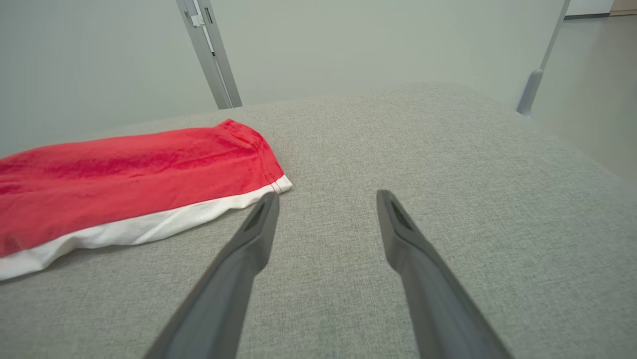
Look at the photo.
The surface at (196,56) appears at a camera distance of 650 mm.
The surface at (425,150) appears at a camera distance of 266 mm.
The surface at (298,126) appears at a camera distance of 330 mm.
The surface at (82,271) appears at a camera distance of 189 mm.
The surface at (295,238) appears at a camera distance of 195 mm.
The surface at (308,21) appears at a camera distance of 633 mm.
